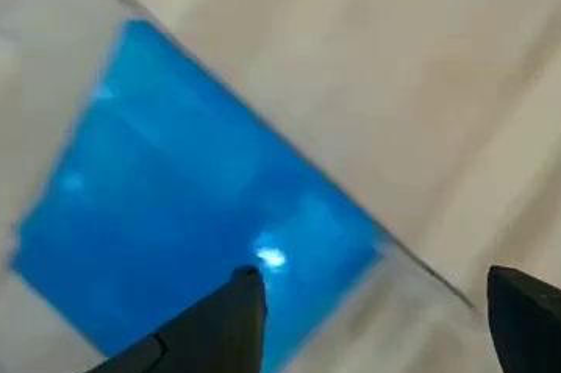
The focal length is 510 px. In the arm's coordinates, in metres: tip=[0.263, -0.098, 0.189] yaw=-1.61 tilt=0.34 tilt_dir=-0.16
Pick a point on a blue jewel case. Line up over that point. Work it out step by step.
Blue jewel case: at (189, 228)
Spot straight below the gripper: (329, 219)
Offset right in the image: about -0.088 m
Offset up in the image: about -0.005 m
Image right, in the arm's axes = (cos(yaw), sin(yaw)) = (cos(-1.61), sin(-1.61)) = (-0.039, -0.999)
Image up, in the arm's axes = (-sin(yaw), cos(yaw)) = (0.999, -0.039)
Move = offset right * image right + offset up * image up = -0.088 * (-0.039, -0.999) + (-0.005) * (0.999, -0.039) = (-0.002, 0.088) m
New position = tip + move = (0.263, -0.098) + (-0.002, 0.088) = (0.261, -0.010) m
Length of the move = sqrt((-0.002)^2 + 0.088^2) = 0.088 m
Already lined up (within 0.02 m)? 0.088 >= 0.02, so no
